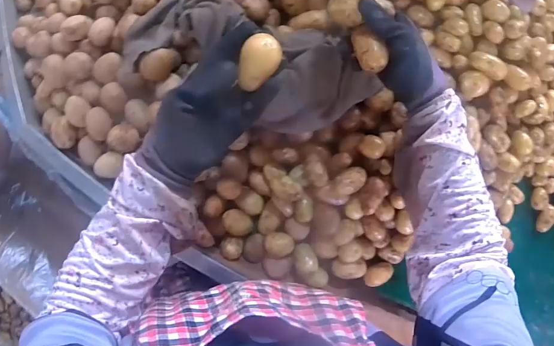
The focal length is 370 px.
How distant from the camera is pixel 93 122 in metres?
0.492

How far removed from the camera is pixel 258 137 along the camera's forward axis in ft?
1.779

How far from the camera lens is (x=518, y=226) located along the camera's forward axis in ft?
2.047

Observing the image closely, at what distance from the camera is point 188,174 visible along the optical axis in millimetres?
342

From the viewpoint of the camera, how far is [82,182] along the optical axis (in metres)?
0.500

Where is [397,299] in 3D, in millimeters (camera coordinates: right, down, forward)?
(199, 224, 587)

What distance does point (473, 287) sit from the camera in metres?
0.299

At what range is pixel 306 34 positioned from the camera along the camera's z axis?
1.619ft

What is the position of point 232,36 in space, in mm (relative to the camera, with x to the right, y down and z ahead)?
(-45, -129, 338)

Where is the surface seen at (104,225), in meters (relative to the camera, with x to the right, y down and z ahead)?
(-0.161, 0.054, 0.319)

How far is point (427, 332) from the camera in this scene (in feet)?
0.958

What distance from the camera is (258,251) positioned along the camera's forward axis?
54.4cm
